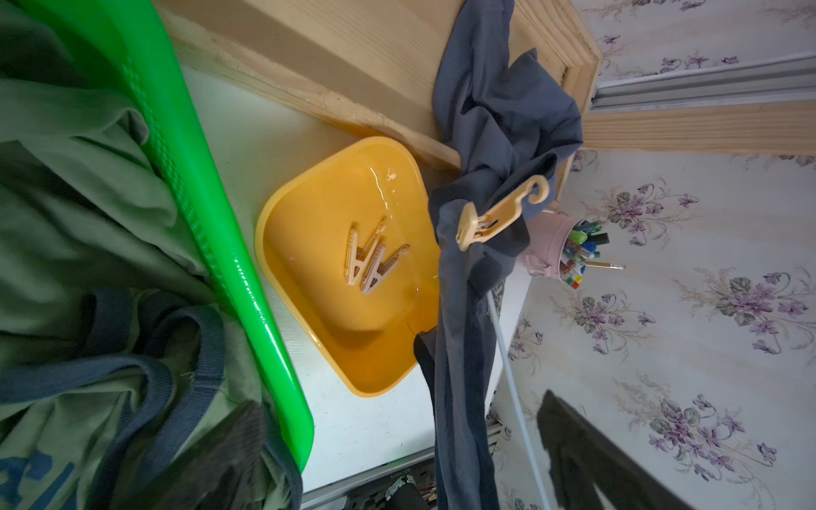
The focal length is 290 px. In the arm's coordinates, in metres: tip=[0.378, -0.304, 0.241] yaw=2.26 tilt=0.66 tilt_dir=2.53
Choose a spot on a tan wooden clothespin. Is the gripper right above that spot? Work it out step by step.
Tan wooden clothespin: pixel (483, 222)
Where the gripper would land: (276, 267)
Gap right in the picture: about 0.106 m
Gap up in the picture: about 0.037 m
Picture right, in the arm's axes = (cos(yaw), sin(yaw)) = (cos(2.26), sin(2.26)) = (-0.636, 0.772)
Picture up, in the arm's axes = (-sin(yaw), cos(yaw)) = (-0.772, -0.636)
Move = gap right * picture right + gap up * picture up = 0.106 * (-0.636, 0.772) + 0.037 * (-0.772, -0.636) = (-0.096, 0.058) m
Target = tip + move = (0.378, -0.304) + (-0.096, 0.058) = (0.282, -0.246) m
Length of the move = sqrt((-0.096)^2 + 0.058^2) = 0.112 m
Lined up (within 0.02 m)? 0.112 >= 0.02, so no
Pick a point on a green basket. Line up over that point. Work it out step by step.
Green basket: pixel (114, 38)
Where the gripper would land: (276, 267)
Gap right in the picture: about -0.061 m
Gap up in the picture: about 0.128 m
Picture right, in the arm's axes = (cos(yaw), sin(yaw)) = (cos(2.26), sin(2.26)) = (-0.636, 0.772)
Picture up, in the arm's axes = (-sin(yaw), cos(yaw)) = (-0.772, -0.636)
Move = gap right * picture right + gap up * picture up = -0.061 * (-0.636, 0.772) + 0.128 * (-0.772, -0.636) = (-0.060, -0.129) m
Target = tip + move = (0.378, -0.304) + (-0.060, -0.129) = (0.318, -0.433) m
Length of the move = sqrt((-0.060)^2 + (-0.129)^2) = 0.142 m
Lined up before the move (within 0.02 m)? 0.142 >= 0.02, so no
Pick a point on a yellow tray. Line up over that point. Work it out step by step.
Yellow tray: pixel (364, 186)
Where the gripper would land: (276, 267)
Gap right in the picture: about 0.112 m
Gap up in the picture: about 0.045 m
Picture right, in the arm's axes = (cos(yaw), sin(yaw)) = (cos(2.26), sin(2.26)) = (-0.636, 0.772)
Picture up, in the arm's axes = (-sin(yaw), cos(yaw)) = (-0.772, -0.636)
Move = gap right * picture right + gap up * picture up = 0.112 * (-0.636, 0.772) + 0.045 * (-0.772, -0.636) = (-0.106, 0.058) m
Target = tip + move = (0.378, -0.304) + (-0.106, 0.058) = (0.272, -0.246) m
Length of the move = sqrt((-0.106)^2 + 0.058^2) = 0.121 m
Lined up before the move (within 0.02 m)? 0.121 >= 0.02, so no
